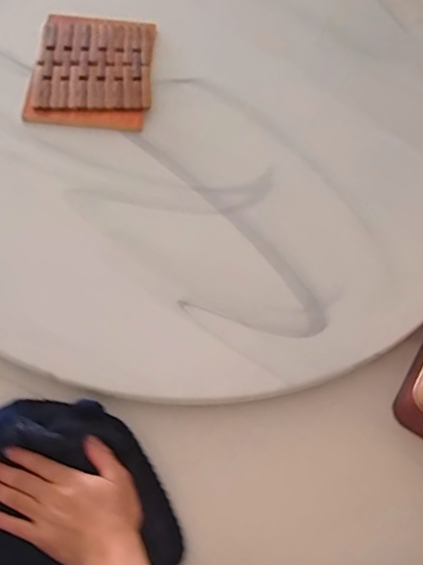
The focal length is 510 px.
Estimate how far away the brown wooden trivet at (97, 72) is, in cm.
68.2
